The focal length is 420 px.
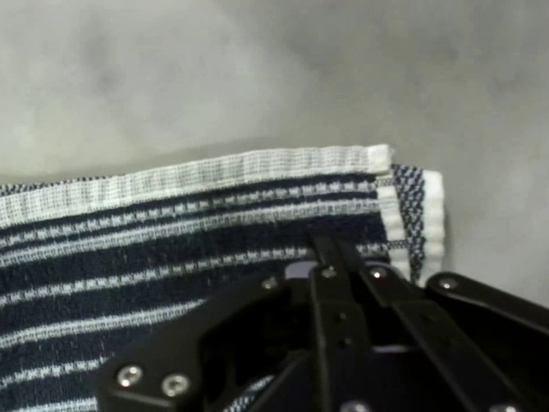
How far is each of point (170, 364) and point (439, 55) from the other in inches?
7.46

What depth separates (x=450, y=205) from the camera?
0.692 ft

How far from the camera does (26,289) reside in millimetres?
201

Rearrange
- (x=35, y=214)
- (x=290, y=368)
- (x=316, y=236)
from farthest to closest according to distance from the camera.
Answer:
(x=35, y=214), (x=316, y=236), (x=290, y=368)

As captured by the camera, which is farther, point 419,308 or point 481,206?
point 481,206

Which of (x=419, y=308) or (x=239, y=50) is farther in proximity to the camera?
(x=239, y=50)

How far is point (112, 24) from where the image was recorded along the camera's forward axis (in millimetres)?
206

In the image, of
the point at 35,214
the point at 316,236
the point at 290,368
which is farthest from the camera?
the point at 35,214

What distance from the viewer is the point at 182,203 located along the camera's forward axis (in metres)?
0.201

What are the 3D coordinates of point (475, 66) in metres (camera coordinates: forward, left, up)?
(0.208, -0.096, 0.067)

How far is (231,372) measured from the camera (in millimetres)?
108

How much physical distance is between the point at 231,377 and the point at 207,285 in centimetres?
9.7

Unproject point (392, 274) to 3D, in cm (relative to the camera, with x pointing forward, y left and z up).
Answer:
(12.9, -3.6, -2.1)

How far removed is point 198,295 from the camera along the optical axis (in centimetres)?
20.2

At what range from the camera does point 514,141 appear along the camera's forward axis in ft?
0.688

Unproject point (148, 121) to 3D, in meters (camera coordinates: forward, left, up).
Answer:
(0.208, 0.063, 0.043)

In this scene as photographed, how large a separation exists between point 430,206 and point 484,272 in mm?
46

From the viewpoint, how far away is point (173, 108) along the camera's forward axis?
8.19 inches

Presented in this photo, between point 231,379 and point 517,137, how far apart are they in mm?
181

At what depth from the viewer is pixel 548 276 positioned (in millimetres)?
213

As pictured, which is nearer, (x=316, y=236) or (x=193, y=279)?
(x=316, y=236)

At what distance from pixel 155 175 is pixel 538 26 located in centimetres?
19.6

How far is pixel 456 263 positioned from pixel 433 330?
5.08 inches
